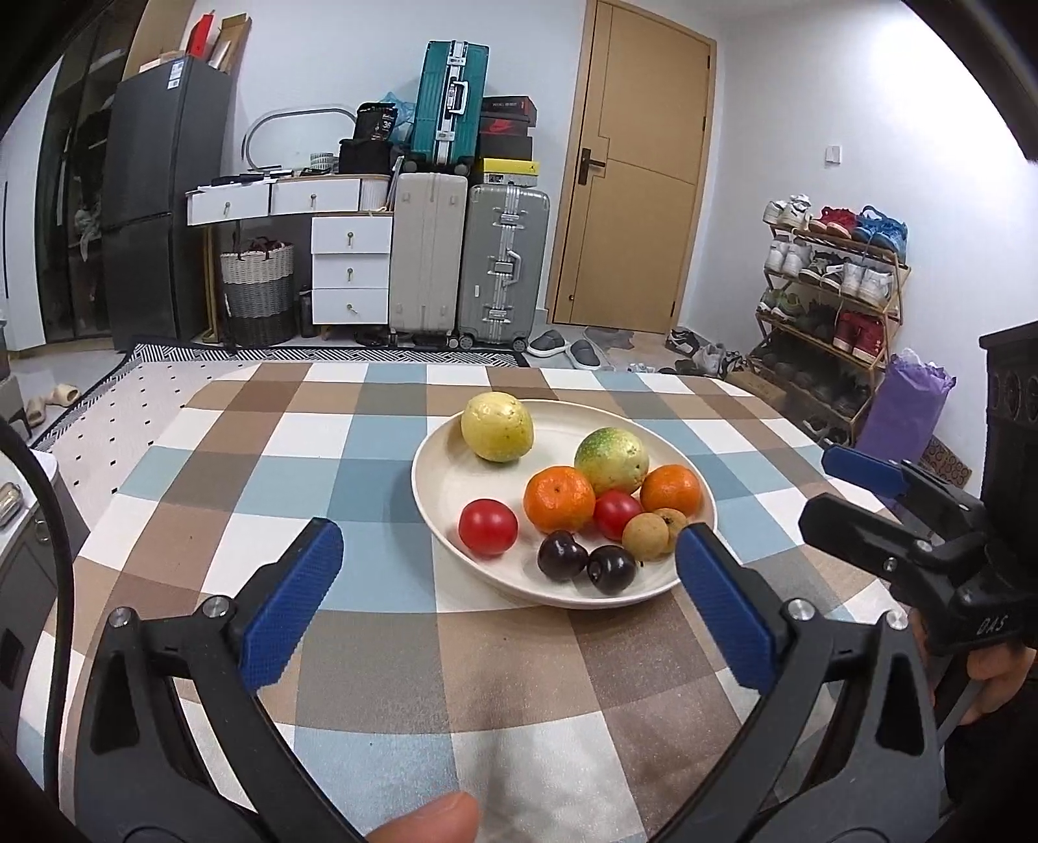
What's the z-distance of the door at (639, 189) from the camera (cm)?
198.7 centimetres
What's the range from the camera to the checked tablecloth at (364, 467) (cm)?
26.9 centimetres
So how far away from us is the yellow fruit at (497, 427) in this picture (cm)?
26.4 centimetres
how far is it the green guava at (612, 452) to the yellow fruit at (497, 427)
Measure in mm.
76 millimetres
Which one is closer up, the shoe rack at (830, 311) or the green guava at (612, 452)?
The green guava
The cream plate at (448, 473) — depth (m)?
0.267 metres
